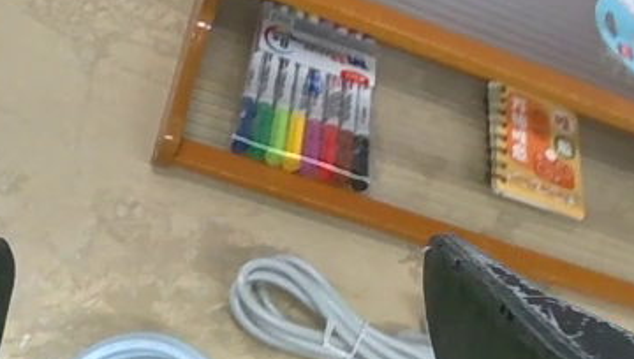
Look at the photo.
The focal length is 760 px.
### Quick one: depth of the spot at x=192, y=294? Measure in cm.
Depth: 48 cm.

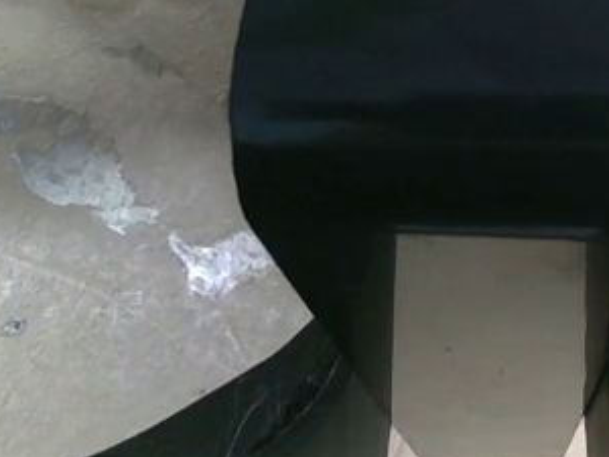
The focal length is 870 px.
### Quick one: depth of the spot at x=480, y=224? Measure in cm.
Depth: 7 cm.

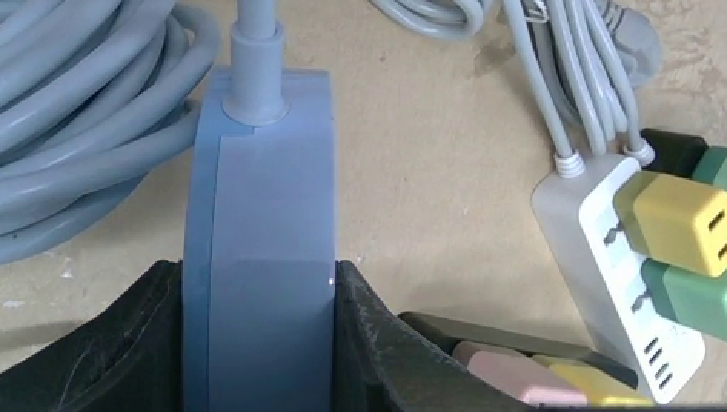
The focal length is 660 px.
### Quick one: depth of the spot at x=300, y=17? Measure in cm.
Depth: 26 cm.

